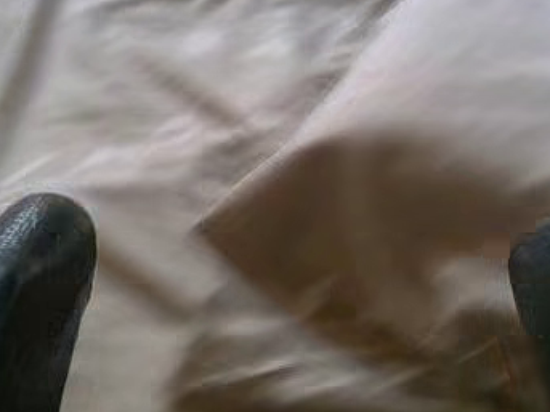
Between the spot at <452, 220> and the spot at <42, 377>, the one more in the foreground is the spot at <42, 377>.
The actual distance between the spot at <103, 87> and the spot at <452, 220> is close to 30.5 cm.
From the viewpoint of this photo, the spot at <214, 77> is 50.6 cm away.
